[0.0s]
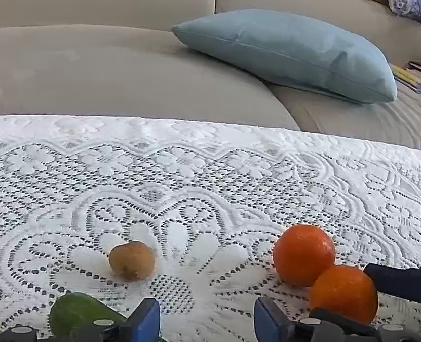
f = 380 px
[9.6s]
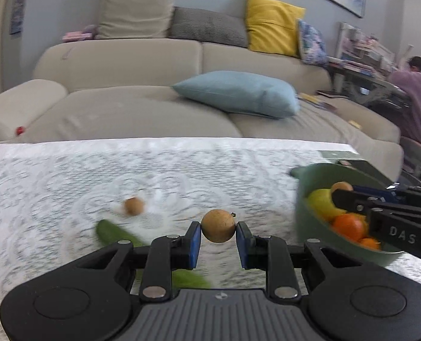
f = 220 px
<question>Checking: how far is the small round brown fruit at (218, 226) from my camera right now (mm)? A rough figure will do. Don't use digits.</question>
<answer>one hundred forty-six millimetres</answer>
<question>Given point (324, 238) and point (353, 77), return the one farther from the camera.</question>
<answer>point (353, 77)</answer>
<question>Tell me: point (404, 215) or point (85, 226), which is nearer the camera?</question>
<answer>point (404, 215)</answer>
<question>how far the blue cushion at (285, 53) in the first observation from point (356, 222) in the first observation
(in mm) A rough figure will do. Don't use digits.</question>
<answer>four hundred thirty-seven millimetres</answer>
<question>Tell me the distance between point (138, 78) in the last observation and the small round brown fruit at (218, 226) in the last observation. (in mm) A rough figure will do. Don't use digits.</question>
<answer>one thousand one hundred forty-one millimetres</answer>
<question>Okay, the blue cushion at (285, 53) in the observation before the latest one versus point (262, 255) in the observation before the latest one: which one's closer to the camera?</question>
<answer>point (262, 255) in the observation before the latest one</answer>
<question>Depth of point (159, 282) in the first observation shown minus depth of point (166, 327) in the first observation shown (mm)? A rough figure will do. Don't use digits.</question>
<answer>thirty-one millimetres</answer>
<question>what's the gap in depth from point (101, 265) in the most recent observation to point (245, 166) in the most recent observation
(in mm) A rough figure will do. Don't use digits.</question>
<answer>three hundred seventy-eight millimetres</answer>
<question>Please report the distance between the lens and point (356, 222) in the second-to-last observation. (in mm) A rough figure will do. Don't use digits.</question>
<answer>three hundred forty-five millimetres</answer>
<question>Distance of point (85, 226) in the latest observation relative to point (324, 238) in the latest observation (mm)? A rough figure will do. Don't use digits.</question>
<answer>two hundred ninety-six millimetres</answer>
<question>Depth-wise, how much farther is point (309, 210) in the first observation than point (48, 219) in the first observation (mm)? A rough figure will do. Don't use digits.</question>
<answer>seventy-nine millimetres</answer>
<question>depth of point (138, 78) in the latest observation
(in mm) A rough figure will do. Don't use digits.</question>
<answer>one thousand eighty-one millimetres</answer>
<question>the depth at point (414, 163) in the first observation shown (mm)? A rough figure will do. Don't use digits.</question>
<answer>five hundred thirty-five millimetres</answer>
